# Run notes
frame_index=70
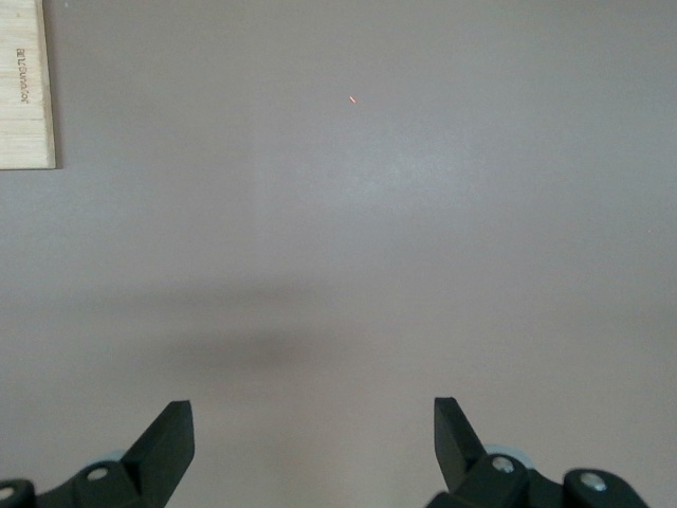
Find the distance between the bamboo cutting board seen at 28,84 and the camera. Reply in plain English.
The depth of the bamboo cutting board seen at 28,84 is 53.1 cm.
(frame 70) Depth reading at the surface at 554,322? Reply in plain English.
Seen from the camera, the surface at 554,322 lies at a depth of 60.8 cm.
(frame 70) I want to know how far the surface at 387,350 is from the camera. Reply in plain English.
The range from the camera to the surface at 387,350 is 60.4 cm.
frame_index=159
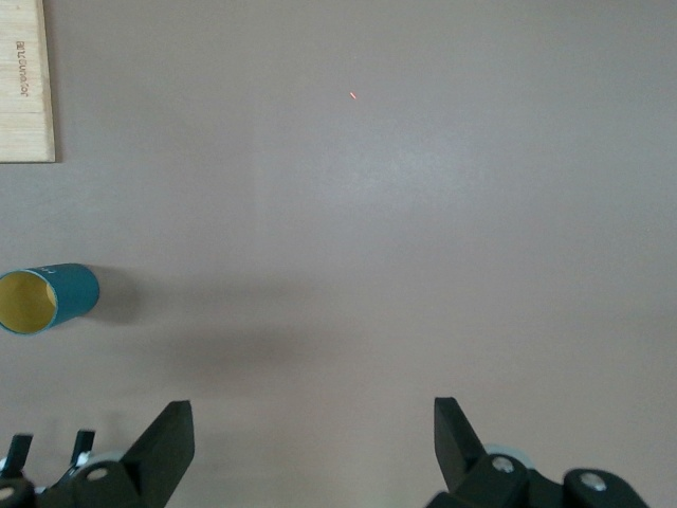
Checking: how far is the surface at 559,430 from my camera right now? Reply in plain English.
From the viewpoint of this photo, the surface at 559,430 is 62.8 cm away.
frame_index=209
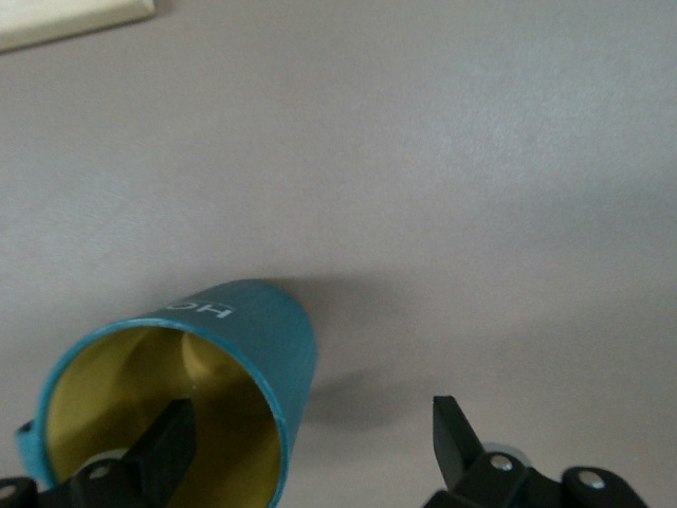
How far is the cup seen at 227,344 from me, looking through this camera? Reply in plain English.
The image puts the cup seen at 227,344 at a depth of 11.9 cm.
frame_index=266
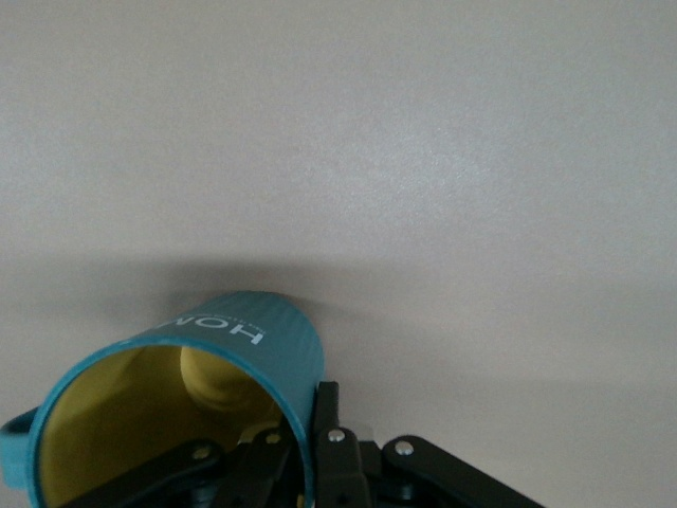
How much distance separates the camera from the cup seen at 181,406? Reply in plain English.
The camera is separated from the cup seen at 181,406 by 18.9 cm.
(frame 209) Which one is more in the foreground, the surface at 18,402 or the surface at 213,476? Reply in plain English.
From the camera's viewpoint, the closer of the surface at 18,402 and the surface at 213,476 is the surface at 213,476.
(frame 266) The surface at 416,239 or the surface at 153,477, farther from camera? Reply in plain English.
When the surface at 416,239 and the surface at 153,477 are compared by camera distance, the farther is the surface at 416,239.
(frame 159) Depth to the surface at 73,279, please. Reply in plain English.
The surface at 73,279 appears at a camera distance of 53.3 cm.
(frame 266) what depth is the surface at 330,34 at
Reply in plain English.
The surface at 330,34 sits 19.0 cm from the camera.
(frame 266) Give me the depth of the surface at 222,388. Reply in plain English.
Seen from the camera, the surface at 222,388 lies at a depth of 19.6 cm.
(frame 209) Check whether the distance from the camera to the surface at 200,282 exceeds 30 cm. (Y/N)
N
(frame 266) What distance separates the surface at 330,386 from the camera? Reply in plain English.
In camera coordinates, the surface at 330,386 has a depth of 15.6 cm.
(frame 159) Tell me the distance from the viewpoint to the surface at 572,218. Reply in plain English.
The range from the camera to the surface at 572,218 is 59.5 cm.
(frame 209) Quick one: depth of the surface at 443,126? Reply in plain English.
The camera sees the surface at 443,126 at a depth of 20.1 cm.
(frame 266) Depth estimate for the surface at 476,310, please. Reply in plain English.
Along the camera's viewing axis, the surface at 476,310 is 20.2 cm out.
